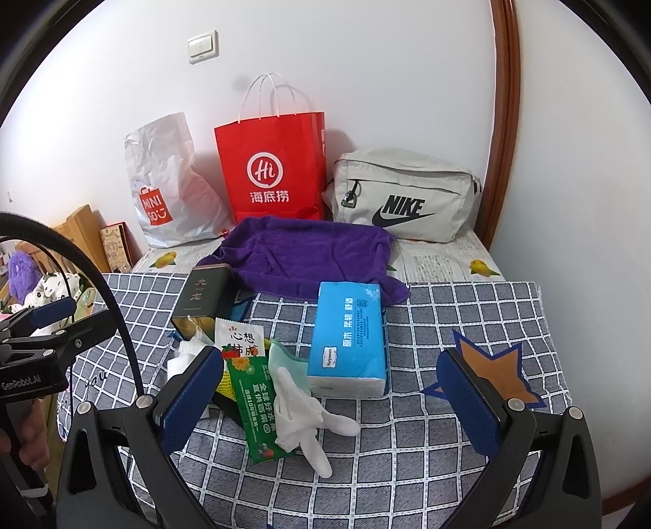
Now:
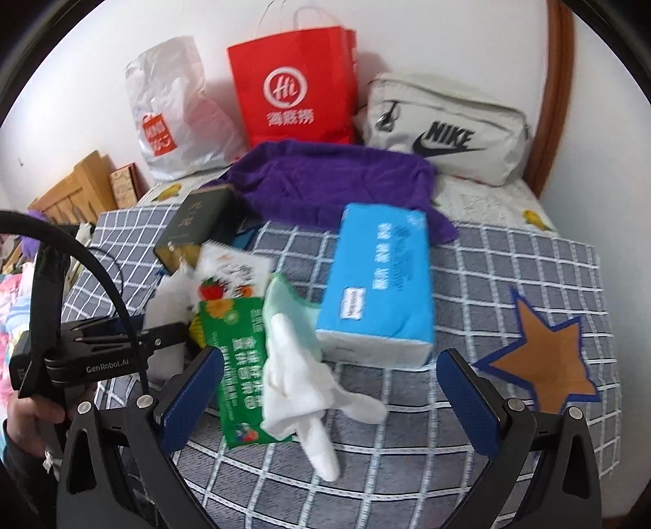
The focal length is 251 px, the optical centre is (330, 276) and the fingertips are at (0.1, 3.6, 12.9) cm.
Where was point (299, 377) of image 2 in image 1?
[298, 406]
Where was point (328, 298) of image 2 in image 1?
[313, 354]
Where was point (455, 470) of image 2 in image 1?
[416, 465]
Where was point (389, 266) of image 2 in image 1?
[352, 330]
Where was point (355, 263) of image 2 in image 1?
[329, 329]
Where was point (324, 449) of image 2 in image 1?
[319, 455]
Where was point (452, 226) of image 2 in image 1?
[405, 288]
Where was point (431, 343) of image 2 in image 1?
[386, 379]
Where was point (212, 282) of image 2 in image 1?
[231, 347]
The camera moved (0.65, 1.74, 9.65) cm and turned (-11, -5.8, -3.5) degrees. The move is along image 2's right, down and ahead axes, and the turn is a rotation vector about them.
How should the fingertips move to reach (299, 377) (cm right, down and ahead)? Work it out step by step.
In image 1: (298, 406)
Lens distortion: too large to triangulate
Estimated depth ≈ 15.4 cm
Right of the camera ≈ -2.1 cm
Down from the camera ≈ 6.6 cm
From the fingertips = (right, down, depth) - fingertips = (-2.1, 6.6, 15.4) - (0.1, 3.6, 12.9) = (-2.2, 3.0, 2.5) cm
Between the fingers? no
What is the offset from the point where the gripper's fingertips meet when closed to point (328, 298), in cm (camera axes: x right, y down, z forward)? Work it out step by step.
In image 1: (313, 354)
Lens distortion: small
Corrected for the turn = (313, 354) rotated by (11, 5.8, 3.5) degrees = (336, 303)
Disparity in x = 336 - 328 = 8 px, too small to triangulate
Estimated depth ≈ 19.1 cm
Right of the camera = (x - centre x) * depth / focal length = (328 - 330) * 19.1 / 251 = -0.2 cm
Down from the camera = (y - centre y) * depth / focal length = (298 - 276) * 19.1 / 251 = 1.7 cm
From the fingertips = (right, down, depth) - fingertips = (-0.2, 1.7, 19.1) - (0.1, 3.6, 12.9) = (-0.3, -1.9, 6.2) cm
Between the fingers? no
